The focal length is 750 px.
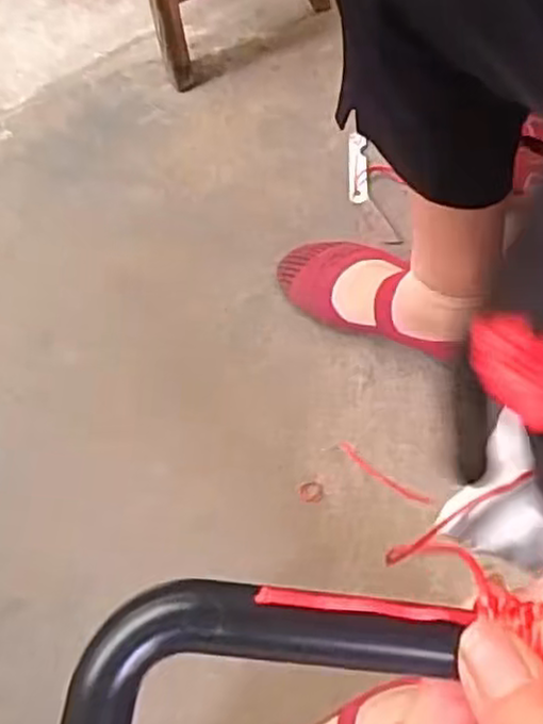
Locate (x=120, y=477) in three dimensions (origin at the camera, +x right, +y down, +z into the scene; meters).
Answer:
(-0.137, 0.101, 0.757)

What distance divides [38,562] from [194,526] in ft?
0.453

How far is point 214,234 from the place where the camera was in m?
0.784

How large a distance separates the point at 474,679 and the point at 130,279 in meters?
0.633

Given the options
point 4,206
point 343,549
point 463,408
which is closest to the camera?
point 463,408

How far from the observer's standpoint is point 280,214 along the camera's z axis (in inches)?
31.05

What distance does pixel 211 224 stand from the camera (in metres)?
0.788

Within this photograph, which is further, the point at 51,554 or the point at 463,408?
the point at 51,554

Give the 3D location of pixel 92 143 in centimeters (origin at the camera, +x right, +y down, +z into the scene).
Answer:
(-19.9, -24.5, 83.0)

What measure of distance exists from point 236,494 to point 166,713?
17.6 centimetres

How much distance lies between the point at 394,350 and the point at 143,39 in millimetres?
482

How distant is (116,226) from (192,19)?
28.5cm

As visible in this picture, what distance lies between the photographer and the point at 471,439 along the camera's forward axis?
0.259 metres

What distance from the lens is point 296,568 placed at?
0.718 meters

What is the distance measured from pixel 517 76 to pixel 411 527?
45.6 centimetres

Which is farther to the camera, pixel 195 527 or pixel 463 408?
pixel 195 527

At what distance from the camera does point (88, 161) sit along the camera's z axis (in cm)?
82.0

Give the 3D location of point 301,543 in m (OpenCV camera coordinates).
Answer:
(0.030, 0.157, 0.725)

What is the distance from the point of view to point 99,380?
766 mm

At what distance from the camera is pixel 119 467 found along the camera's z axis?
0.758 m

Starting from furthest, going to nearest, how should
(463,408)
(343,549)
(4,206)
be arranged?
(4,206) → (343,549) → (463,408)

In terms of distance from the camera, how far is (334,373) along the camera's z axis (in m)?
0.745
